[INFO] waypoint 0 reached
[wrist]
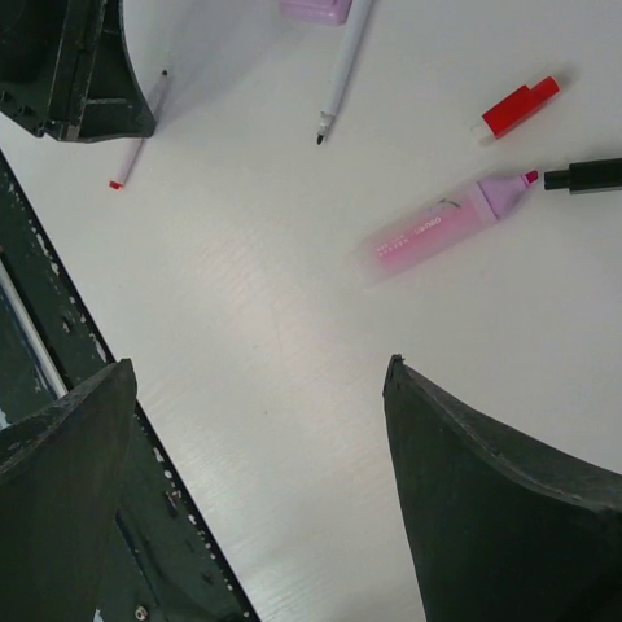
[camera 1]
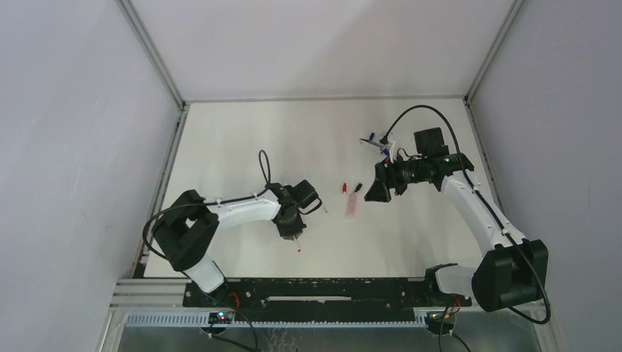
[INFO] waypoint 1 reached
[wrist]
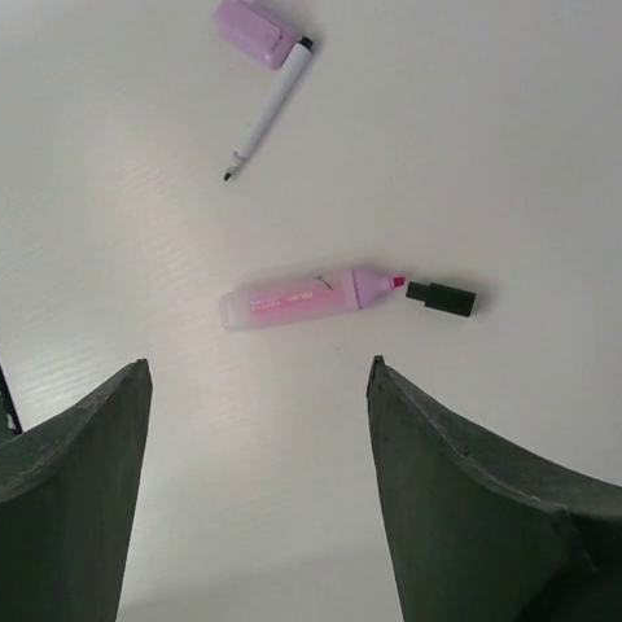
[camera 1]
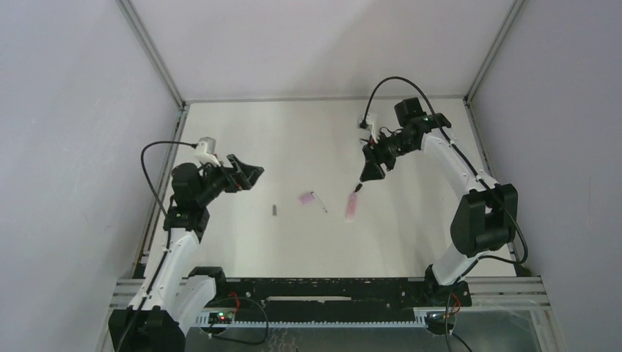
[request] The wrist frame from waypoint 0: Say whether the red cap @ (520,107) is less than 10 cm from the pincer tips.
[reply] no
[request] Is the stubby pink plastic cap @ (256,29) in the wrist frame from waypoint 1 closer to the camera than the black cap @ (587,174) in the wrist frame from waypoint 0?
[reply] no
